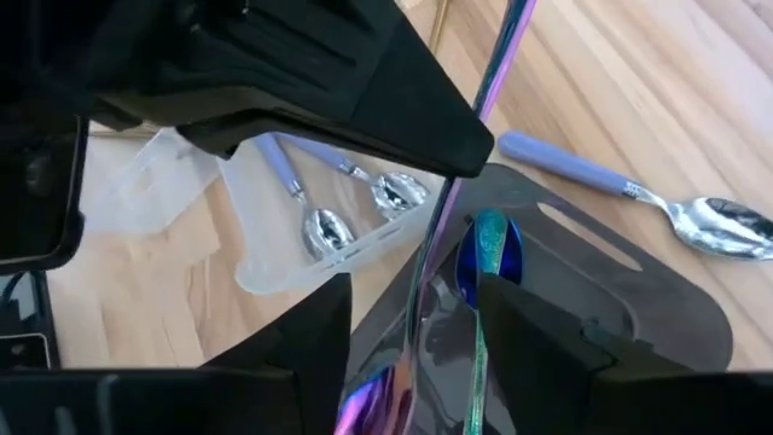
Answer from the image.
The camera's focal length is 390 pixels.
Q1. Locate an iridescent spoon and estimate the distance from the camera (inches). If something is missing from the image, reply "None".
A1. (489, 247), 10.1in

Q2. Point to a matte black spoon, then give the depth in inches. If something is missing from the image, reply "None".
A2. None

